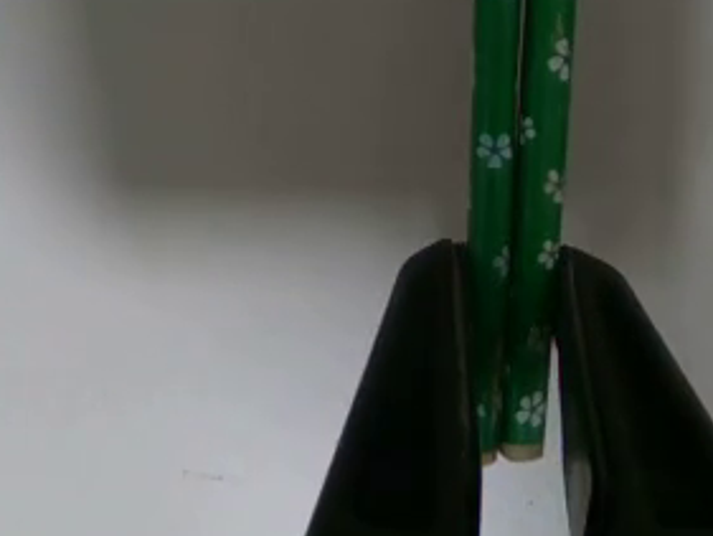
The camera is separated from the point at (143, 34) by 13.5 cm.
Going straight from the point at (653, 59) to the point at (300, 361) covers 8.2 cm.
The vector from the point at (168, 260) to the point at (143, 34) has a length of 3.8 cm.
